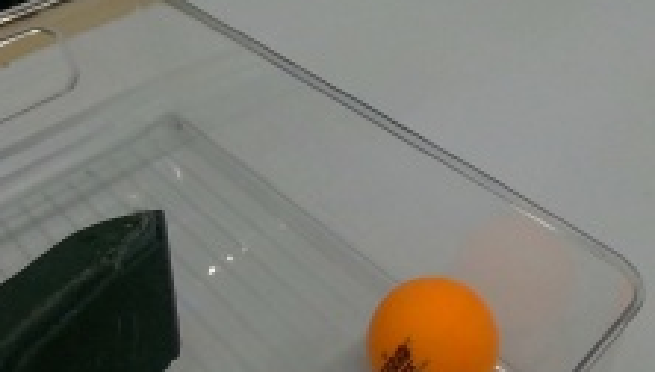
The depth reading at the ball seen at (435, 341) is 18.0 centimetres.
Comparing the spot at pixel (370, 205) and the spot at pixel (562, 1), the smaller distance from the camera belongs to the spot at pixel (370, 205).
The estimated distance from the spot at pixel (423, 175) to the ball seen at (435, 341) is 5.0 centimetres.
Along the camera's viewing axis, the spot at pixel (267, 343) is 24.0 centimetres out.
